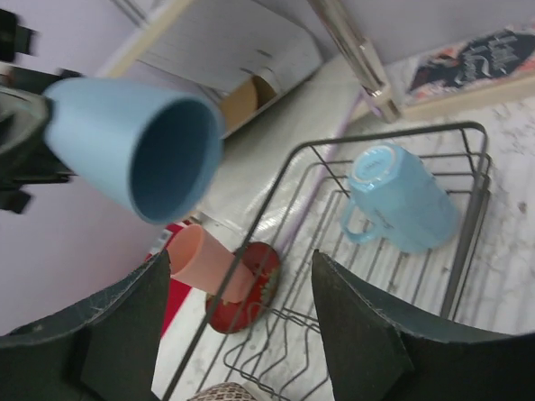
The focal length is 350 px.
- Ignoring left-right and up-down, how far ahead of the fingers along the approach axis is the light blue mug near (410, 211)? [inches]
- About 5.5 inches along the axis.
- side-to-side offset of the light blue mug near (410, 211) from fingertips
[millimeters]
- 164 millimeters to the right, approximately.
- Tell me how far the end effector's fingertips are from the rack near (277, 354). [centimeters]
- Looks like 36.2 centimeters.
